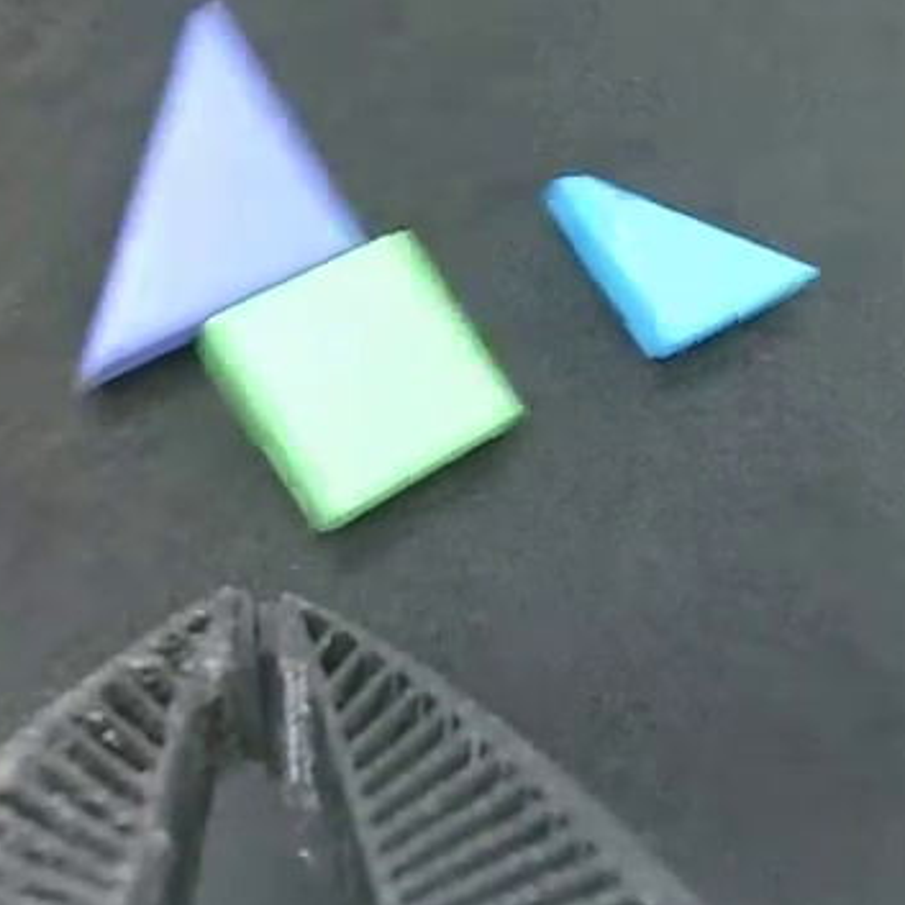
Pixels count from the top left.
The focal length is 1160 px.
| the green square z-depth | 172mm |
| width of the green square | 38mm |
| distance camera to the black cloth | 191mm |
